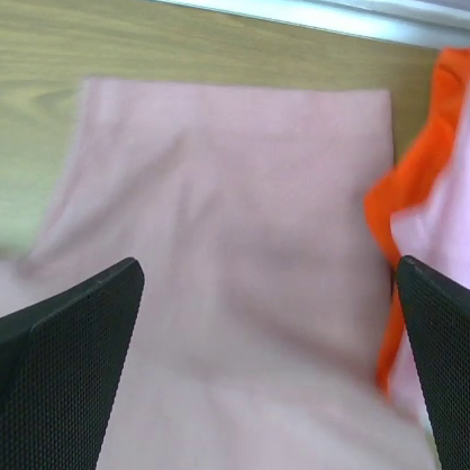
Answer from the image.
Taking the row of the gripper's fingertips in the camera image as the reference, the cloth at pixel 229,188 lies above it.
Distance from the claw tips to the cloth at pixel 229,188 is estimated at 83 millimetres.
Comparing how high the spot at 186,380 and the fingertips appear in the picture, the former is lower.
